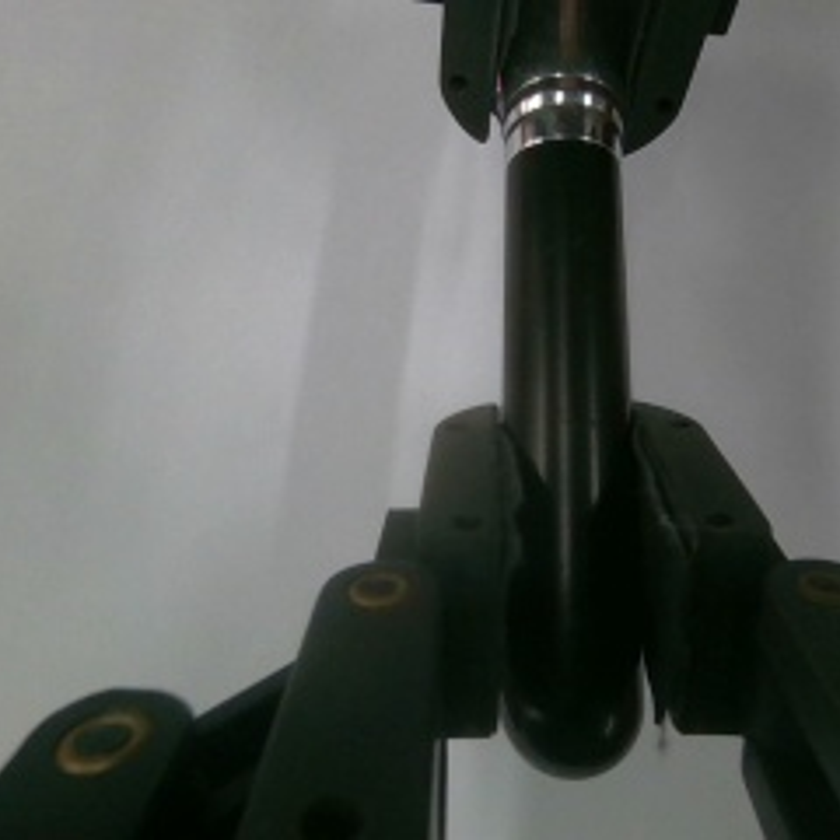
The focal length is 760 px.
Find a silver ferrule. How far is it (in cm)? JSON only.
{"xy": [558, 110], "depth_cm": 9.2}
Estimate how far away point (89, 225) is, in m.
0.156
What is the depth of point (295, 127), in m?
0.166
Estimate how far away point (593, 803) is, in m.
0.138
